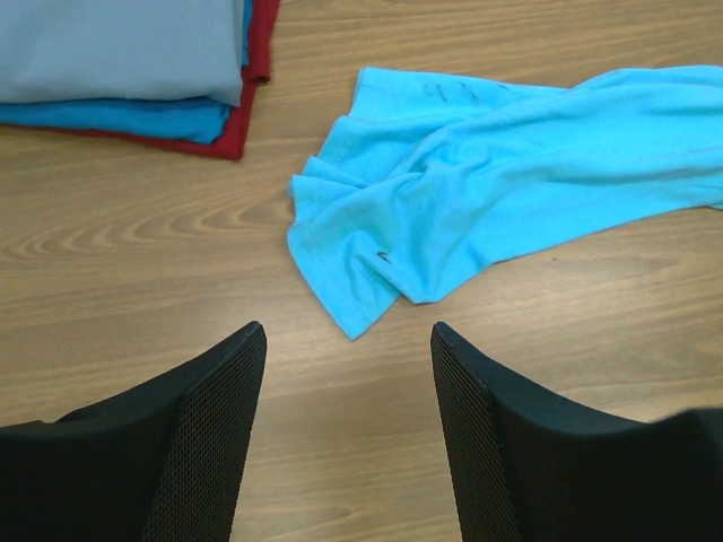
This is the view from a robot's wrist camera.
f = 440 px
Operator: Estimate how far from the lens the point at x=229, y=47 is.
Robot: Approximately 29.4 cm.
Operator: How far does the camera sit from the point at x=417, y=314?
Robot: Somewhere near 31.3 cm.
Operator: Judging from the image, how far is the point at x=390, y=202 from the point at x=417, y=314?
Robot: Estimated: 8.0 cm.
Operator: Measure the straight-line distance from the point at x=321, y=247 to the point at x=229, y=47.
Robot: Approximately 14.7 cm.
